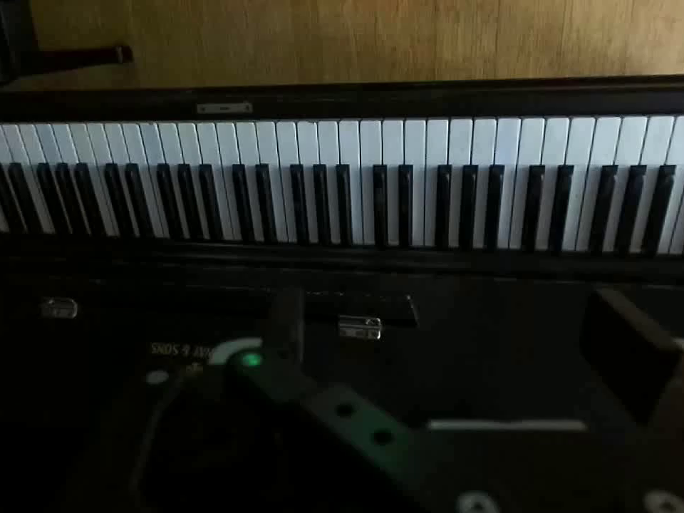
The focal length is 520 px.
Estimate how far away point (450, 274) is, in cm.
59.7
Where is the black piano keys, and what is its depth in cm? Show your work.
Position in the image: (344, 206)
Edge pixels: (342, 164), (346, 245)
Size in pixels = √((346 − 342)² + (245 − 164)²) = 81 px
Real size ≈ 9.8 cm
Distance from the camera = focal length × real size ÷ size in pixels = 520 × 9.8 ÷ 81 = 62.9 cm
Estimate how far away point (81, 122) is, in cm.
62.4
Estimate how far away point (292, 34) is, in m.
1.29
